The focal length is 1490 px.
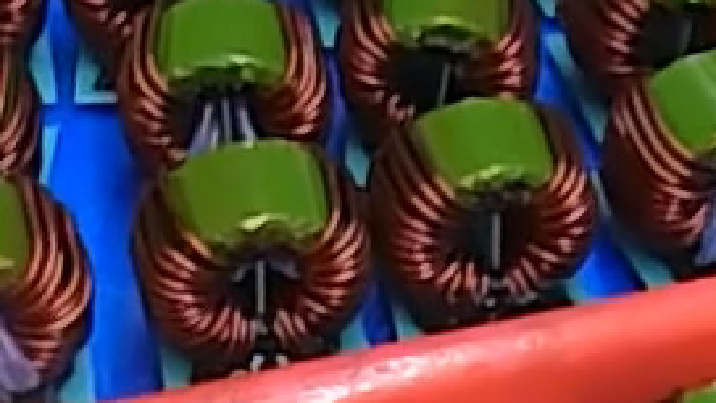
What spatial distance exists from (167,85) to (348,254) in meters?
0.061

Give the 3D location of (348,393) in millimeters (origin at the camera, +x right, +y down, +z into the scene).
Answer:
(-2, 37, 289)

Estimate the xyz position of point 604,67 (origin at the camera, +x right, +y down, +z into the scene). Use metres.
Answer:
(0.062, -0.034, 0.373)

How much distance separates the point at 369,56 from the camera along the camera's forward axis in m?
0.352

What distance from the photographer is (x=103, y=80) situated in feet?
1.295

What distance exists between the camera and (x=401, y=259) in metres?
0.322

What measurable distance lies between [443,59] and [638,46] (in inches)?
1.97

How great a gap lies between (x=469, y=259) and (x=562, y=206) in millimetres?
24

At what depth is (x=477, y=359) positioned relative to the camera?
29.5 centimetres

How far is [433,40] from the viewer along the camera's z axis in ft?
1.147

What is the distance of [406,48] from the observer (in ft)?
1.152

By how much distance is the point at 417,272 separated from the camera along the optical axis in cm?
32.4

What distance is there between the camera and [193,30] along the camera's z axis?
344 mm

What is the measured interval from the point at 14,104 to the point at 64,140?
4.5 cm

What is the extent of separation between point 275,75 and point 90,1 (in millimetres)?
67

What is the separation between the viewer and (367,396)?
290 millimetres

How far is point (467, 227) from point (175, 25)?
85 mm

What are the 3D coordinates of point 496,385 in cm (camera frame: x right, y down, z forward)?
(2.8, 3.7, 29.8)
